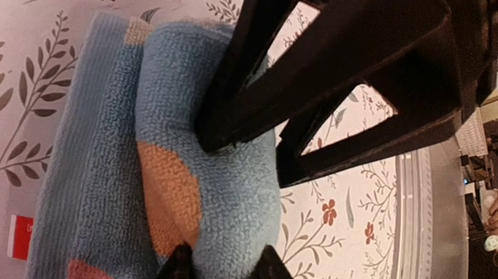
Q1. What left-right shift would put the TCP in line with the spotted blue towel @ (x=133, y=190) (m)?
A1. 0.031 metres to the left.

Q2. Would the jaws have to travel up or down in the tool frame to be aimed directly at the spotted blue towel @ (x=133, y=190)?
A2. Up.

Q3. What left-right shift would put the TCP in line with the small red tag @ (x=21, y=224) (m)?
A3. 0.070 metres to the left.

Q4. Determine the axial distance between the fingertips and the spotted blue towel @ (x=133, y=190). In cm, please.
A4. 1.0 centimetres.

